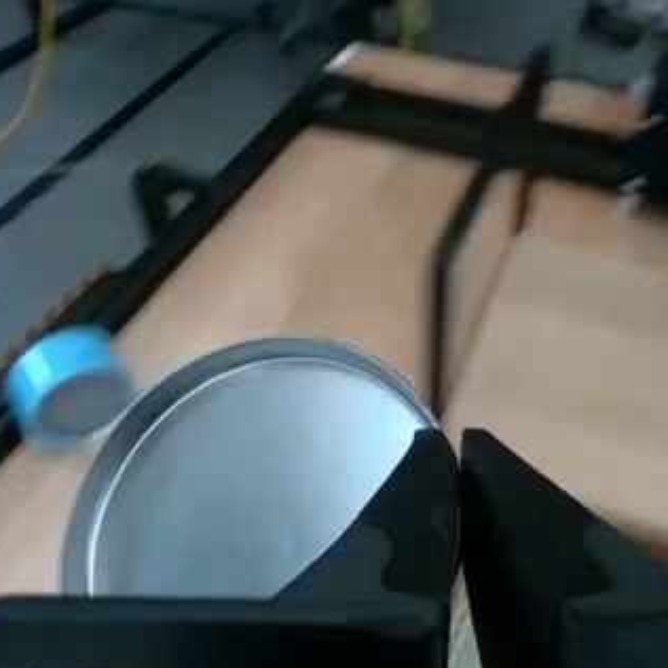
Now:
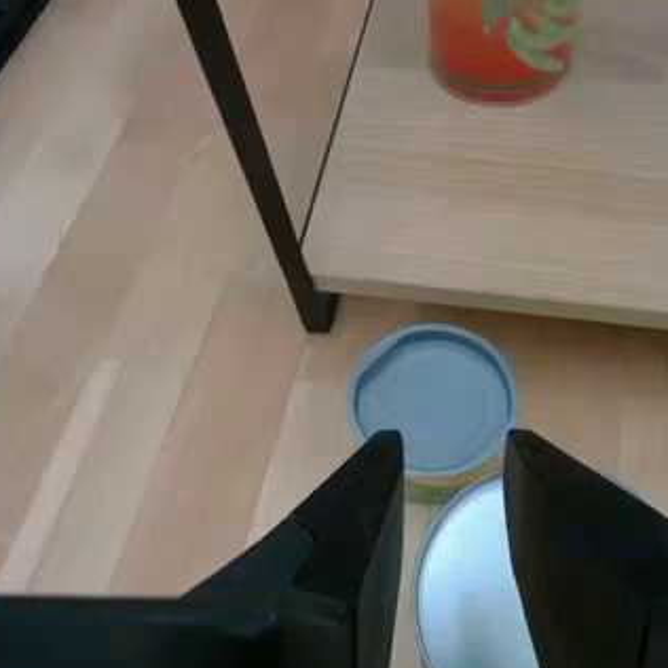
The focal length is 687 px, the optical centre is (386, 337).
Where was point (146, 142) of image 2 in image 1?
[309, 321]
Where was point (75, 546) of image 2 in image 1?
hidden
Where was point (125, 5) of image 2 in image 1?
[304, 207]
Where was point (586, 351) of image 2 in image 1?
hidden
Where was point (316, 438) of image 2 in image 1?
hidden
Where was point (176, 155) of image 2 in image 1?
[331, 336]
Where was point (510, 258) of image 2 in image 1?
[596, 477]
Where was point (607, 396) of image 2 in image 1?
hidden
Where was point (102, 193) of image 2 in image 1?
hidden
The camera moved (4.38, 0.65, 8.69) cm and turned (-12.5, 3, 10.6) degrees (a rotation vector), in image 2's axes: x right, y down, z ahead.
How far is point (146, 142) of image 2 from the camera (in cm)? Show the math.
Match in image 1: (309, 321)
Lens distortion: small
Corrected for the turn = (309, 321) rotated by (12.5, -3, -10.6) degrees = (254, 187)
Disparity in x = 254 - 146 = 108 px
Pixels from centre = 254 - 386 = -132 px
Depth = (focal length * move right - pixels from centre * move ahead) / disparity = (687 * 4.38 - (-132) * 8.69) / 108 = (3009.06 - (-1147.08)) / 108 = 4156.14 / 108 = 38.5 cm
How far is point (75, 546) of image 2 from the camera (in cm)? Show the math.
Match in image 1: hidden, so can't triangulate
Depth by eye: about 27.0 cm
